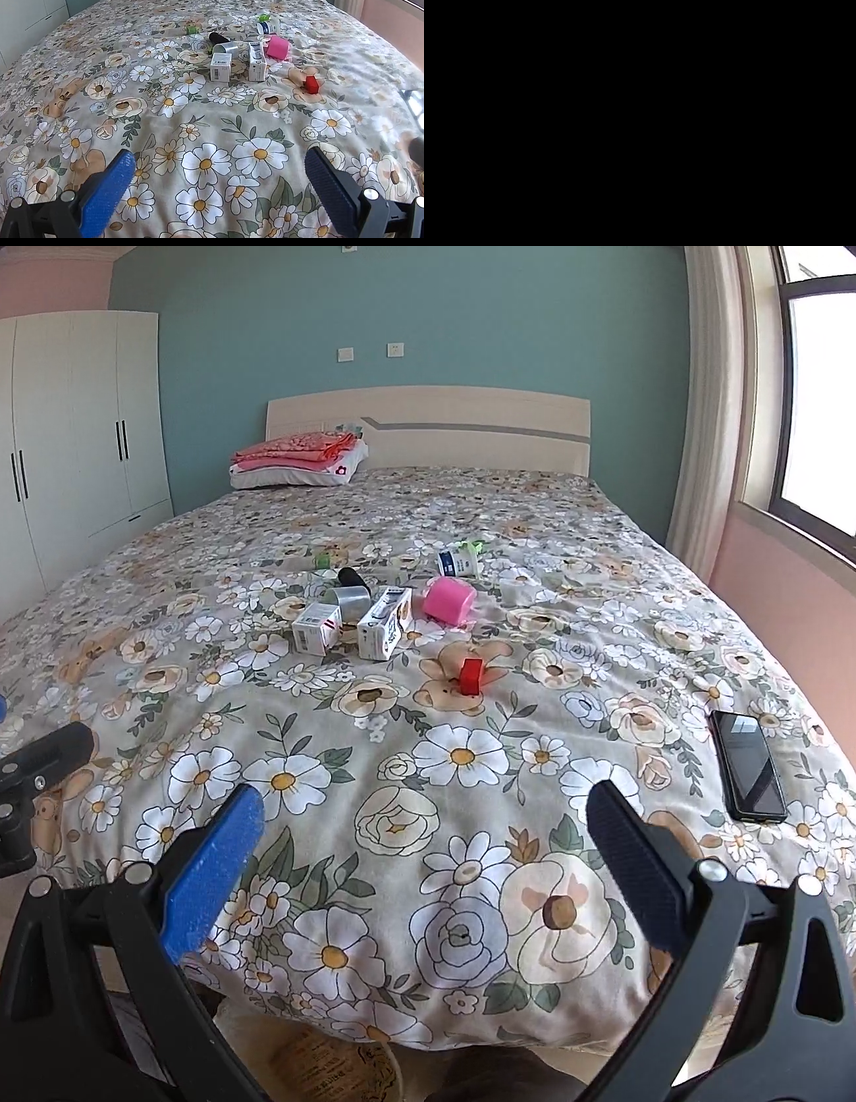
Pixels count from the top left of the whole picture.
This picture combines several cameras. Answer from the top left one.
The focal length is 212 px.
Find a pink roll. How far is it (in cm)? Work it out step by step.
Pixel: (276, 48)
Edge pixels: (267, 46), (289, 50)
Size in pixels = √((289 − 267)² + (50 − 46)²) = 22 px
True size ≈ 6.1 cm
Depth = focal length × true size ÷ size in pixels = 212 × 6.1 ÷ 22 = 58.8 cm
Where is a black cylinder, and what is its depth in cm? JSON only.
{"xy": [218, 37], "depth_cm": 61.3}
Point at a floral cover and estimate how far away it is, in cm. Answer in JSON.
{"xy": [219, 124], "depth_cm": 35.9}
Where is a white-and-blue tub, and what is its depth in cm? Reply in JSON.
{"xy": [267, 24], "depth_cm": 65.6}
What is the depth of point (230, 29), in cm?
72.8
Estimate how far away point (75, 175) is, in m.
0.265
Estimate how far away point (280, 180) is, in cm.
26.3
